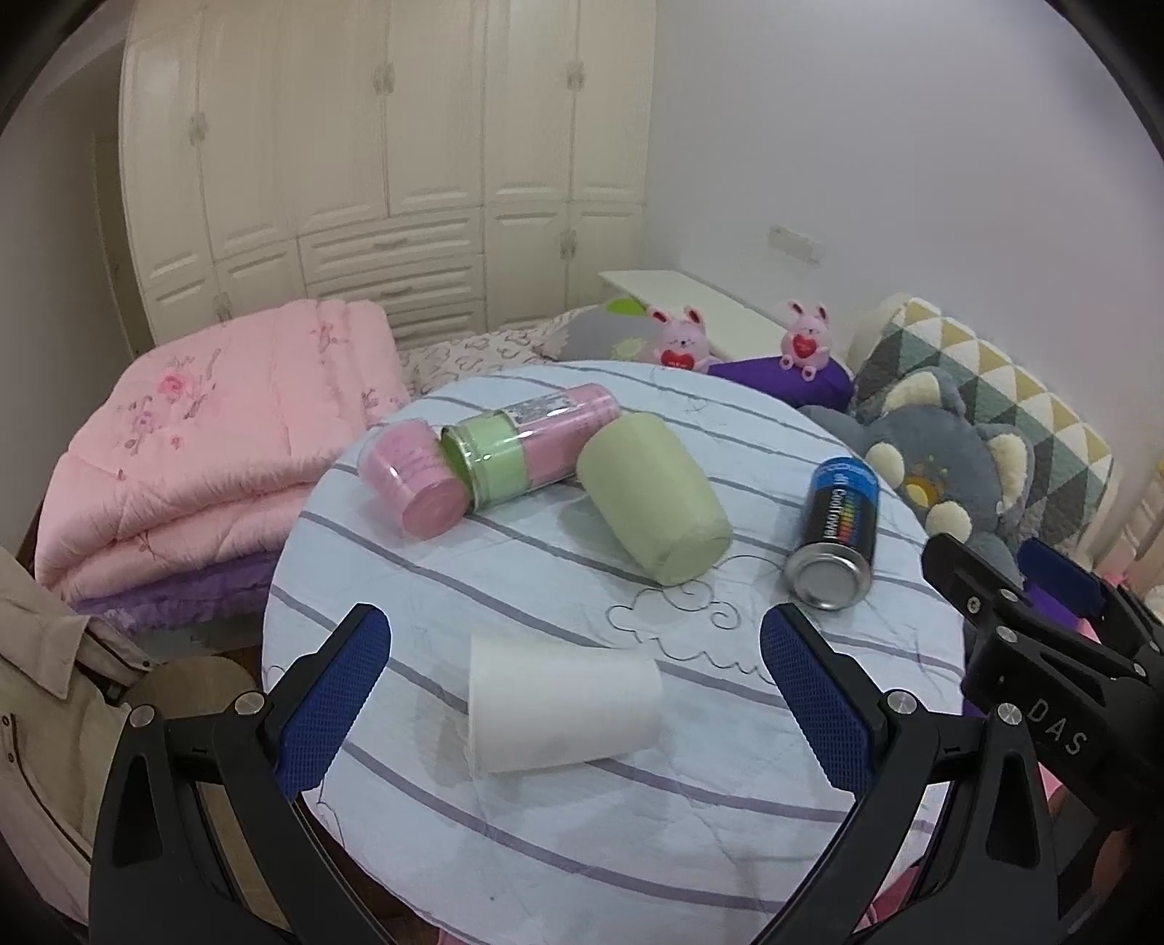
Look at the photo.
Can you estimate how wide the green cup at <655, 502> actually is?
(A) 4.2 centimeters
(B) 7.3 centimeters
(B)
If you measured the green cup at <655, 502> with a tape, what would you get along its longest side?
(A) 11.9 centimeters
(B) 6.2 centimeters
(A)
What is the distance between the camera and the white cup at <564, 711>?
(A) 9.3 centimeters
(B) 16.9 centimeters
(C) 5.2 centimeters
(B)
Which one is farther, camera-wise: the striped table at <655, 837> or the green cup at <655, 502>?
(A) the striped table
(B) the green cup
(B)
